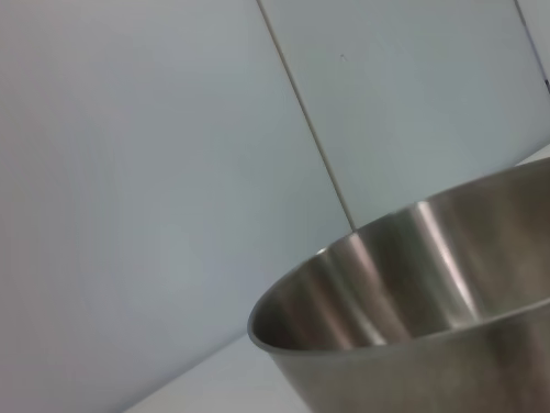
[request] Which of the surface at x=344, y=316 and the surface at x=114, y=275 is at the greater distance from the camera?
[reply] The surface at x=114, y=275
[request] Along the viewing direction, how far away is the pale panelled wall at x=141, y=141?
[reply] 59.9 centimeters
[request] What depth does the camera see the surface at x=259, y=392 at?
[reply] 49.3 centimeters
